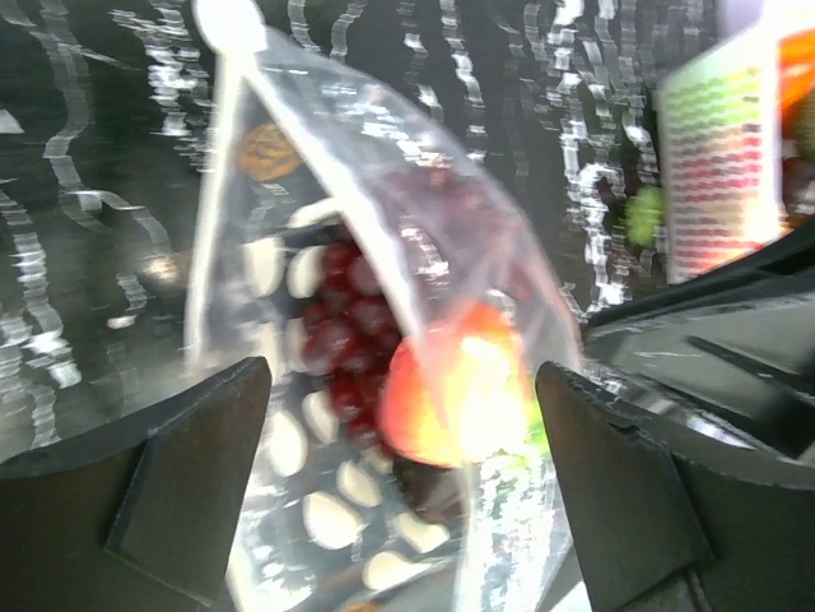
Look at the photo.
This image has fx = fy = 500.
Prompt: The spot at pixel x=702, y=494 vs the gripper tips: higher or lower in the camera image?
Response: lower

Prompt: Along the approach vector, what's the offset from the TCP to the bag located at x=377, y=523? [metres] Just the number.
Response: 0.025

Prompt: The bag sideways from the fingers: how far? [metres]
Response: 0.020 to the left

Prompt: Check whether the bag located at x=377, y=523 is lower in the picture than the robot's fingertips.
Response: yes

